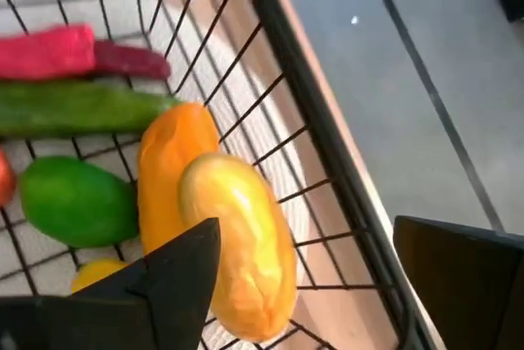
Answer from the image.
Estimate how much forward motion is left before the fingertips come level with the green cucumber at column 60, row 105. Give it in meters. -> 0.096
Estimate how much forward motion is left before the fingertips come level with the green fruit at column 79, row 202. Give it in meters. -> 0.063
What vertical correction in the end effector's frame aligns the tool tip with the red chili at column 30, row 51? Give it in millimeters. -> up by 60
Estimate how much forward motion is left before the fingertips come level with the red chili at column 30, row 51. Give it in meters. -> 0.088
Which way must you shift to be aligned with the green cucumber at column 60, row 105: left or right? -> left
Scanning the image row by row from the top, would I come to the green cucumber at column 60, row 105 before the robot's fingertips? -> yes
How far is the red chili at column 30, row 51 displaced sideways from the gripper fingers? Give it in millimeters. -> left by 148
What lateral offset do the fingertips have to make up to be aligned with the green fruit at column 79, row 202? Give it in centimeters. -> left by 12.3
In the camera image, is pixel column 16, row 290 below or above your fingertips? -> below
